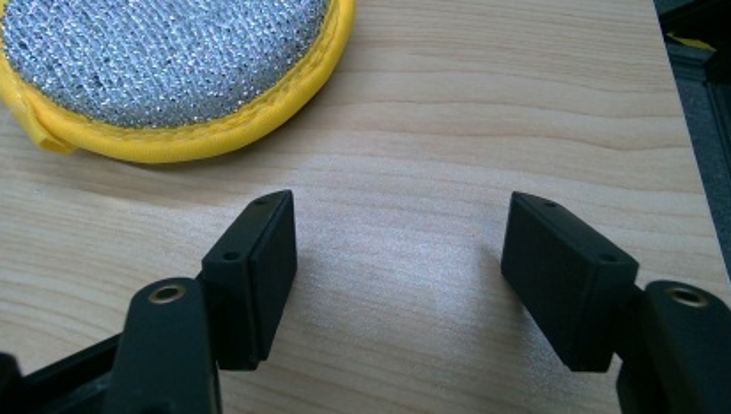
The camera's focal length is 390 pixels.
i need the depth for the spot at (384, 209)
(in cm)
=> Approx. 11.9 cm.
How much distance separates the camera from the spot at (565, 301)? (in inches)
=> Approx. 2.8 in.
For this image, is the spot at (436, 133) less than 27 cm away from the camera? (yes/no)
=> Yes.
